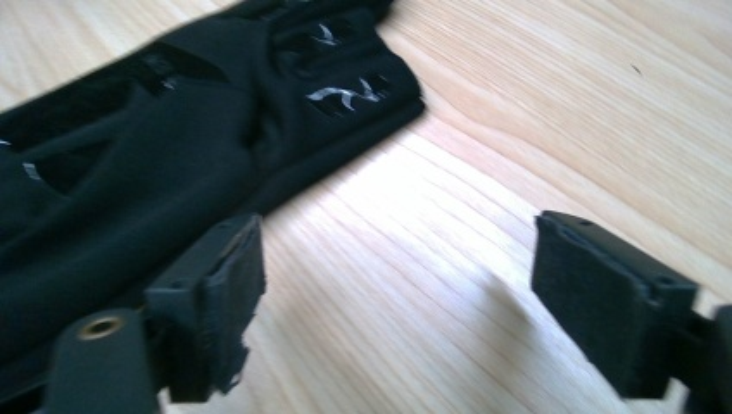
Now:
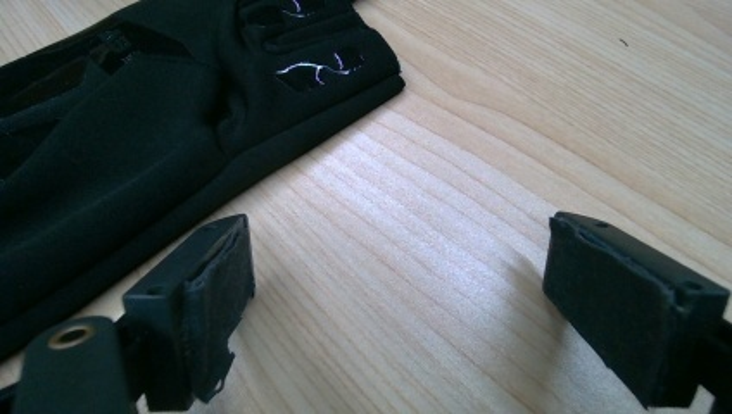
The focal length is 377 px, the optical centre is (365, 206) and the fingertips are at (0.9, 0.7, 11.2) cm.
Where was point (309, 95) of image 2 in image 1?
[338, 119]
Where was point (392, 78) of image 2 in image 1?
[414, 101]
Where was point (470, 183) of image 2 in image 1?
[488, 206]
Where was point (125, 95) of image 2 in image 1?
[169, 117]
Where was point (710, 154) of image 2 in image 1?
[717, 181]
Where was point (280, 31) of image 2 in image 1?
[311, 58]
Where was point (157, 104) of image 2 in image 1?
[198, 125]
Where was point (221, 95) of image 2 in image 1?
[257, 119]
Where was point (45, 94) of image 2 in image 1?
[97, 114]
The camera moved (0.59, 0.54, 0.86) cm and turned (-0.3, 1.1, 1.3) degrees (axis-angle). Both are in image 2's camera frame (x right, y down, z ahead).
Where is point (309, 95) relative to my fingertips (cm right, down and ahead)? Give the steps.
Same point in image 1: (338, 119)
Lens distortion: small
Corrected for the turn = (338, 119) rotated by (0.3, -1.1, -1.3) degrees = (329, 117)
Parallax in y = 117 - 95 = 22 px
Pixels from centre = 117 - 206 = -89 px
Depth = (focal length * move down - pixels from centre * move ahead) / parallax = (377 * 0.54 - (-89) * 0.86) / 22 = (203.58 - (-76.54)) / 22 = 280.12 / 22 = 12.7 cm
Right of the camera = (x - centre x) * depth / focal length = (309 - 365) * 12.7 / 377 = -1.9 cm
Down from the camera = (y - centre y) * depth / focal length = (95 - 206) * 12.7 / 377 = -3.7 cm
From the fingertips = (right, down, depth) - fingertips = (-1.9, -3.7, 12.7) - (0.9, 0.7, 11.2) = (-2.8, -4.4, 1.5) cm
Would the fingertips close on that exact spot? no
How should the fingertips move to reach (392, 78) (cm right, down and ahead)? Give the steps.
Same point in image 1: (414, 101)
Lens distortion: small
Corrected for the turn = (414, 101) rotated by (0.3, -1.1, -1.3) degrees = (404, 98)
Parallax in y = 98 - 78 = 20 px
Pixels from centre = 98 - 206 = -108 px
Depth = (focal length * move down - pixels from centre * move ahead) / parallax = (377 * 0.54 - (-108) * 0.86) / 20 = (203.58 - (-92.88)) / 20 = 296.46 / 20 = 14.8 cm
Right of the camera = (x - centre x) * depth / focal length = (392 - 365) * 14.8 / 377 = 1.1 cm
Down from the camera = (y - centre y) * depth / focal length = (78 - 206) * 14.8 / 377 = -5.0 cm
From the fingertips = (right, down, depth) - fingertips = (1.1, -5.0, 14.8) - (0.9, 0.7, 11.2) = (0.2, -5.7, 3.6) cm
Would the fingertips close on that exact spot? no
